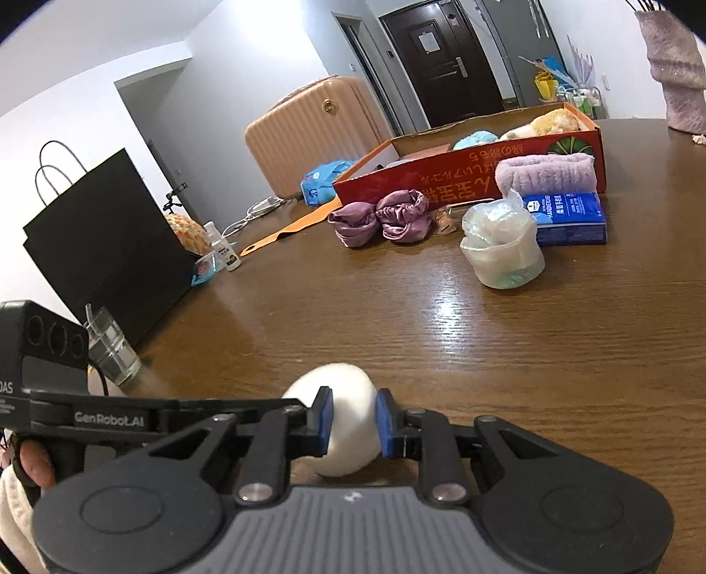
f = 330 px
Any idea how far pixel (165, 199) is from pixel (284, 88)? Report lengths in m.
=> 1.50 meters
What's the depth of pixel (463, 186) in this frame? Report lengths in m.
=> 0.33 meters
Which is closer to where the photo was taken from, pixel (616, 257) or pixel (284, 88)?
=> pixel (616, 257)
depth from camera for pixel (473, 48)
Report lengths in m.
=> 3.05 meters
